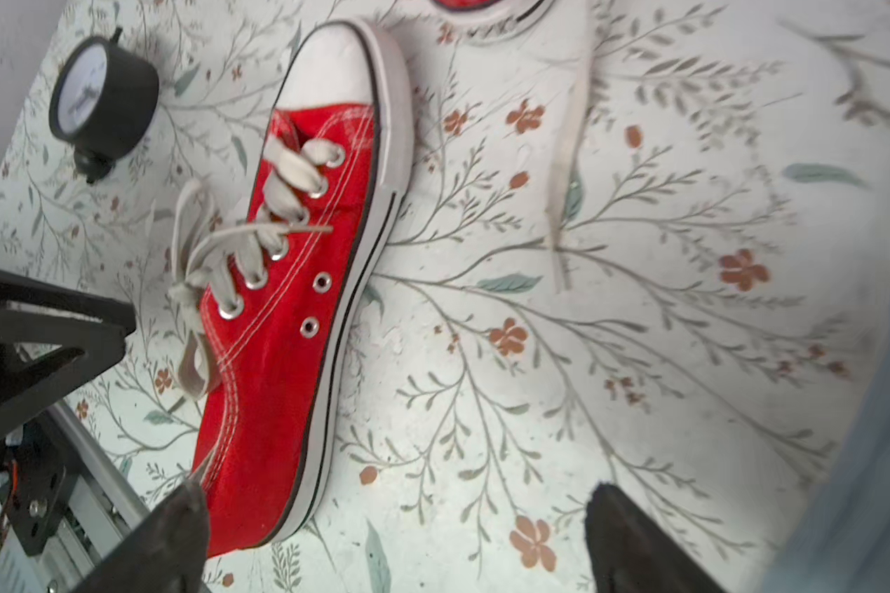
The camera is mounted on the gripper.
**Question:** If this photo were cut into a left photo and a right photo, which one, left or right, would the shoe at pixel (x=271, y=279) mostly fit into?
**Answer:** left

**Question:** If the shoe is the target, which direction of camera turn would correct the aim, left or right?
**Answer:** left

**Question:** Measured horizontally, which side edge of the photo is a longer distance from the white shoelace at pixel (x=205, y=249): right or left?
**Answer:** right

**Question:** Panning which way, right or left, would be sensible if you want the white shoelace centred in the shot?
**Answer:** left

